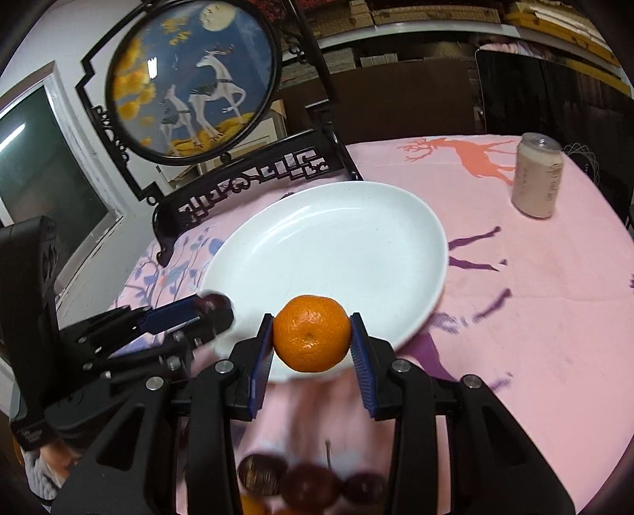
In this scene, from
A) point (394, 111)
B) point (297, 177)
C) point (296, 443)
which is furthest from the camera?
point (394, 111)

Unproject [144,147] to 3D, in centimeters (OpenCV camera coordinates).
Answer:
(-28.9, -19.0, 30.9)

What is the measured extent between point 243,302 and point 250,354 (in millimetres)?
179

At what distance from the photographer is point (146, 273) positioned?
402mm

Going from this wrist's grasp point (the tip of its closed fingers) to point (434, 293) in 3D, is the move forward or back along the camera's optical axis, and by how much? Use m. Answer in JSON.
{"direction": "forward", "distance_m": 0.026}

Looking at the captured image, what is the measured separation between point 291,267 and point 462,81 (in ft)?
3.153

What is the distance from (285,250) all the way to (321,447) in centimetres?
21.6

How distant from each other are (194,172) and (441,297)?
1.538m

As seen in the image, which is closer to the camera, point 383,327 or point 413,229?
point 383,327

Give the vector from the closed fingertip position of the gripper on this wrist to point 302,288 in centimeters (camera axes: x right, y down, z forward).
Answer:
(-1.2, -0.7, 11.3)

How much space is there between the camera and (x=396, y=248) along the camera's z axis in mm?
236

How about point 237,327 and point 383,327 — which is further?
point 237,327

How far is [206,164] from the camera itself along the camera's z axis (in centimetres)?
124.4

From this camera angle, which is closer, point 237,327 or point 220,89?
point 237,327

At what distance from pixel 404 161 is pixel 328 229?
0.197 m

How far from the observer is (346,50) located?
2.411 feet

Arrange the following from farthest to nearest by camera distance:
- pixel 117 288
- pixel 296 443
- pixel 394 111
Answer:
pixel 117 288 > pixel 394 111 > pixel 296 443

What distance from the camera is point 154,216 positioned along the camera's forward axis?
1.265 feet

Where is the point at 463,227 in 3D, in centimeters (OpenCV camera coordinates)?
(16.3, -3.4, 22.8)

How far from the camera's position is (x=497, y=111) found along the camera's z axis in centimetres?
58.9

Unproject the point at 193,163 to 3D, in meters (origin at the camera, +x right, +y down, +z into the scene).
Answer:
(-0.200, -0.158, 0.347)

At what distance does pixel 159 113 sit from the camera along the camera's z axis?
0.281 meters

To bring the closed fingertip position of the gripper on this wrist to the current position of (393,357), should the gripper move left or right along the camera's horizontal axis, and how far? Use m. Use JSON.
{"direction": "right", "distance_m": 0.028}

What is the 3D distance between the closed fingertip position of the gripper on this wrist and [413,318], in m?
0.072

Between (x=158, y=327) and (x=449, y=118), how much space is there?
3.507ft

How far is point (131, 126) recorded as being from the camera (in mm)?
278

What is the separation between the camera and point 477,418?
4.5 cm
